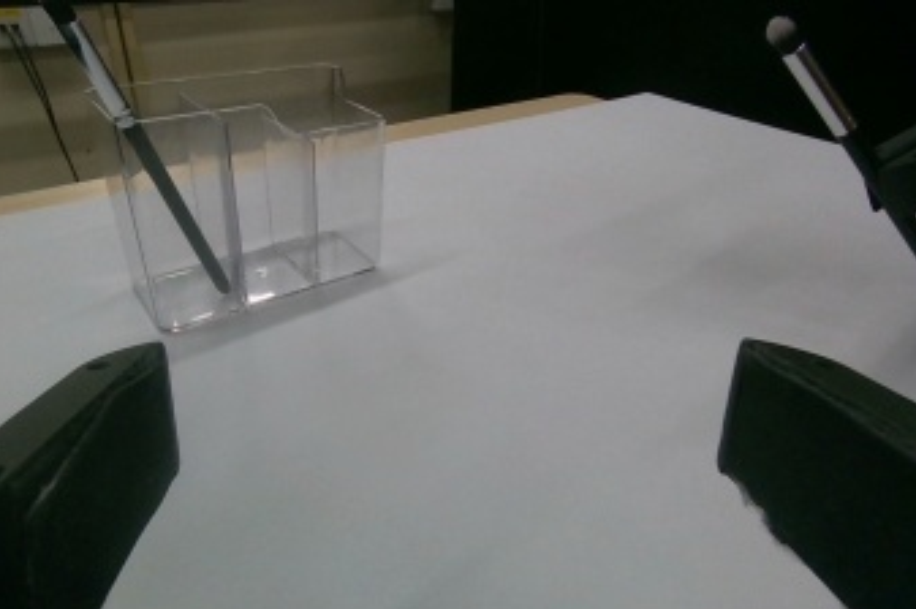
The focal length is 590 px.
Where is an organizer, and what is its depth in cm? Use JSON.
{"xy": [267, 142], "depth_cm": 26.0}
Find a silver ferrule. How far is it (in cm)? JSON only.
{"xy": [803, 66], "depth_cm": 21.2}
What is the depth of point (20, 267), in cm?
33.1
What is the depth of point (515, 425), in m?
0.242
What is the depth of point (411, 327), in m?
0.296
